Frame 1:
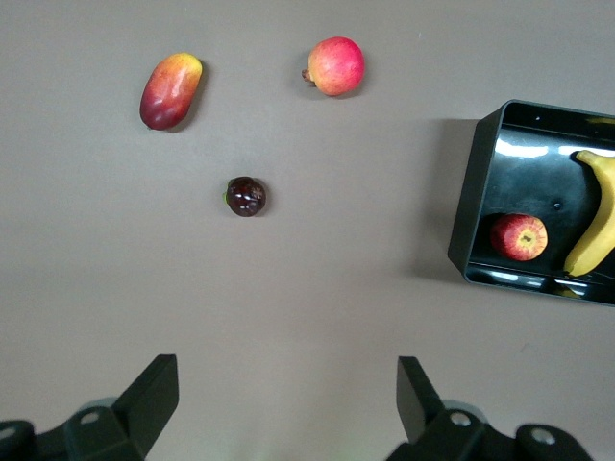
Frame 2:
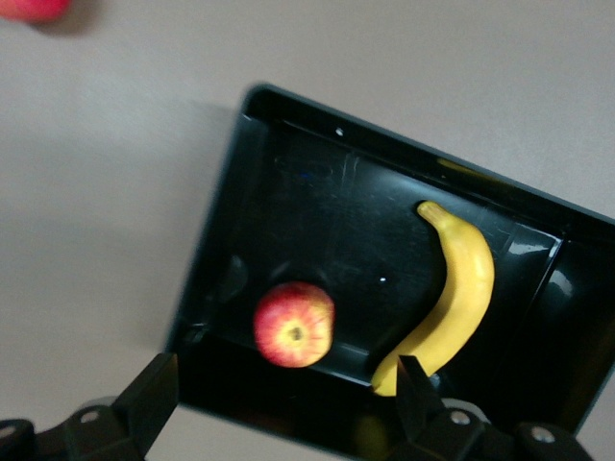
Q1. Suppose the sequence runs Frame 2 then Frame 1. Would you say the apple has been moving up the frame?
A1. yes

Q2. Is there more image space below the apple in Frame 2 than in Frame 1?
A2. no

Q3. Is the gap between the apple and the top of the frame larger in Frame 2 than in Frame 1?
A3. yes

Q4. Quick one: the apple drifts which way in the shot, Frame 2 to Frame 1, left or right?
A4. right

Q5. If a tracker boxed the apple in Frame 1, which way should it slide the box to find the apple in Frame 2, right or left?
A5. left

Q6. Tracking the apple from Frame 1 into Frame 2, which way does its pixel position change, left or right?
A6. left

